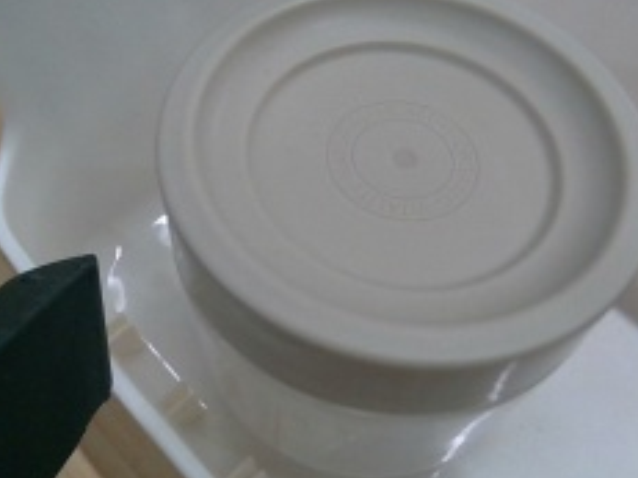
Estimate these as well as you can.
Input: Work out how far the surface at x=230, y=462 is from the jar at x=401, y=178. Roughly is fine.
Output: Looks like 0.09m.
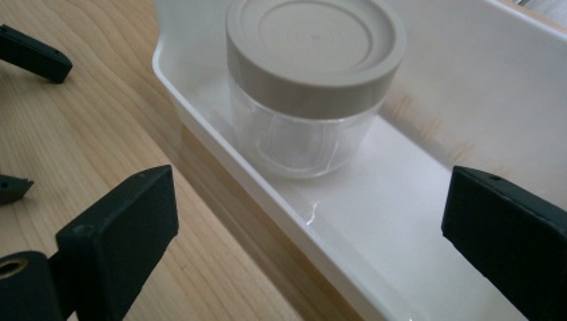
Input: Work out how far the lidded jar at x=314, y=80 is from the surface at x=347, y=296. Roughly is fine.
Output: Looks like 0.10m.
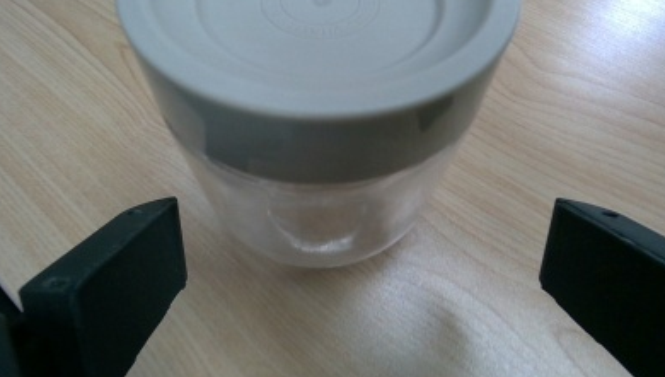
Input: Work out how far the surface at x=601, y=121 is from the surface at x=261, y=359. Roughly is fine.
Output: Looks like 0.18m.
